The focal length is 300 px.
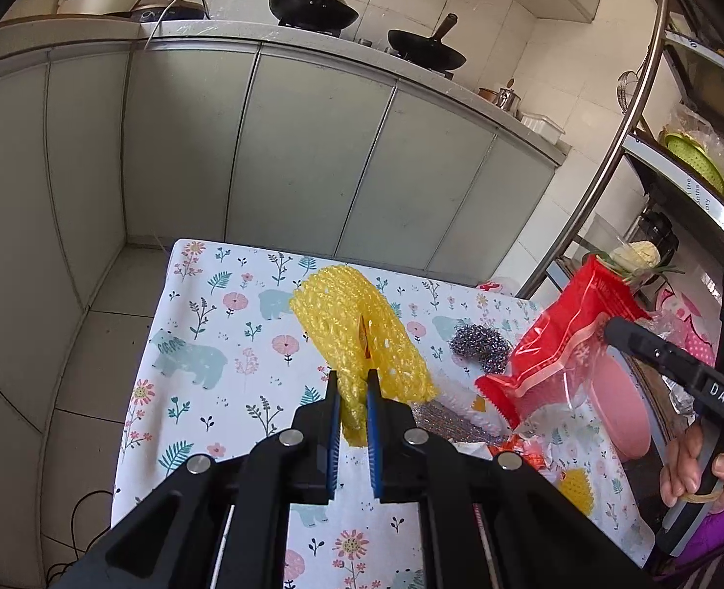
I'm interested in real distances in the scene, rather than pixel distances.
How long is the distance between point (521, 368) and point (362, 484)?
0.13m

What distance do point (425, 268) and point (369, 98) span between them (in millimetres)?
726

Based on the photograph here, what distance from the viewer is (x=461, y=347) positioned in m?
0.31

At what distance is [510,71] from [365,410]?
179.5 centimetres

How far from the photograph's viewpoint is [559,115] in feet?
3.08

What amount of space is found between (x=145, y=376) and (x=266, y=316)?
11.8 centimetres

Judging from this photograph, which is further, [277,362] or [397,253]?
[397,253]

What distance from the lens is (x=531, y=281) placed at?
703 millimetres

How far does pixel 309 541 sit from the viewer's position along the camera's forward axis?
5.31 inches

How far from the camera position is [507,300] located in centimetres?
40.8

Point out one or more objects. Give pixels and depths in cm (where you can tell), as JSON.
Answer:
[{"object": "small counter", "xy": [239, 324], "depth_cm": 23.9}, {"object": "yellow foam fruit net", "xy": [356, 324]}, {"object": "metal rack", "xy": [639, 98]}]

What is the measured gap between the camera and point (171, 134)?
0.64 m

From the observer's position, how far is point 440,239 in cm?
114.5

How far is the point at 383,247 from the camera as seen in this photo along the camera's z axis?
112.5cm

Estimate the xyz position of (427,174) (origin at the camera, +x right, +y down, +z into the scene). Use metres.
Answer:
(0.219, -0.400, 0.937)

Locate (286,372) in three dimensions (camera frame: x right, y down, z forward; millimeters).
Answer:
(-58, 60, 223)

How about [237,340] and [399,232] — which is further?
[399,232]
